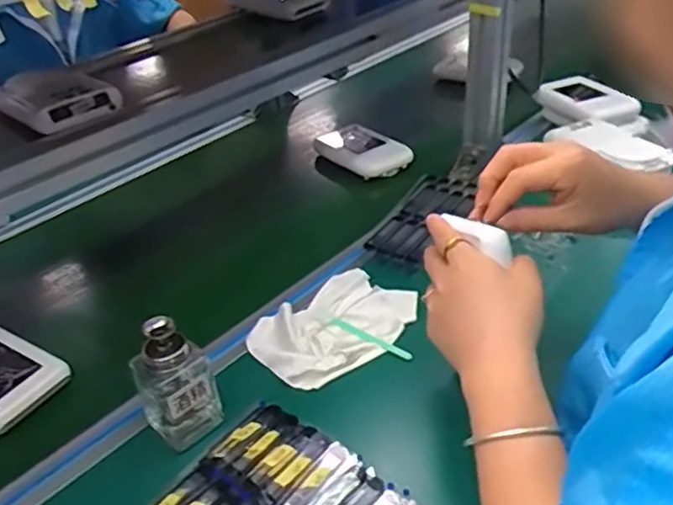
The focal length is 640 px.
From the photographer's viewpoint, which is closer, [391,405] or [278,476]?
[278,476]

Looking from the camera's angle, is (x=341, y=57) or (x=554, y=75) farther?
(x=554, y=75)

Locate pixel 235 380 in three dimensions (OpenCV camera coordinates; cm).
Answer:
(-9.7, 12.2, 61.0)

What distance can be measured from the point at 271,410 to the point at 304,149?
21.80 inches

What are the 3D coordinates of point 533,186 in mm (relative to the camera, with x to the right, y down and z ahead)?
(148, -50, 492)

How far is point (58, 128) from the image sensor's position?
0.570 m

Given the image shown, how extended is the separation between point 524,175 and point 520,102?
1.944 feet

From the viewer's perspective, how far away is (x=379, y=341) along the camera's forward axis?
0.633m

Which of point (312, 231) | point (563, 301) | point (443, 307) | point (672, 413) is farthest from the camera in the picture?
point (312, 231)

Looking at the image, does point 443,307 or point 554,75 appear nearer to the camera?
point 443,307

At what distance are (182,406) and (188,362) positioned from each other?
0.036 metres

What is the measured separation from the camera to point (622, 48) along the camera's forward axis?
1.218 ft

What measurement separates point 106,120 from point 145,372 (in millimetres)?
237

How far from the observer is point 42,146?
554 mm

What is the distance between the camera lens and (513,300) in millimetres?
454

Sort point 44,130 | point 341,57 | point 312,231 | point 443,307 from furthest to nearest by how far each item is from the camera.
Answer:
point 312,231
point 341,57
point 44,130
point 443,307

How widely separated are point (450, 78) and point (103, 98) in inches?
32.70

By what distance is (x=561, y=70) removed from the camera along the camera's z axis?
1045 mm

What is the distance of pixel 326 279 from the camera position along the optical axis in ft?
2.392

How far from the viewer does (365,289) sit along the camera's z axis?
0.707 meters

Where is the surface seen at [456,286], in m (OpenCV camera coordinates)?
(0.089, 0.025, 0.484)

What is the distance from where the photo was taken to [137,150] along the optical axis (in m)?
0.606

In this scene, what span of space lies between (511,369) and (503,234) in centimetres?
10.8
